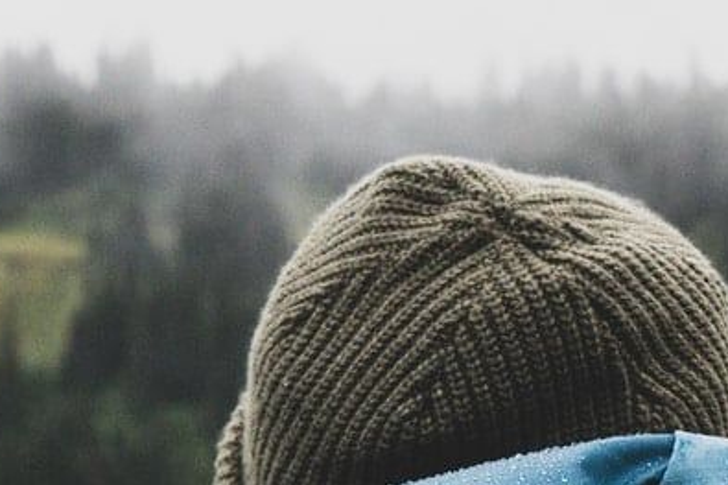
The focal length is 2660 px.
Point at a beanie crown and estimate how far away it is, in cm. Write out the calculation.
Pixel: (474, 338)
Endpoints: (246, 386), (721, 283)
Apparent size = sqrt((721 - 246)^2 + (386 - 283)^2) = 486 px
Real size: about 18.7 cm
Depth = focal length * real size / apparent size = 2660 * 18.7 / 486 = 102.3 cm
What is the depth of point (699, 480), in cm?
91.1
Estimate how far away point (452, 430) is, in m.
1.003
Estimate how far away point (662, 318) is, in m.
1.025
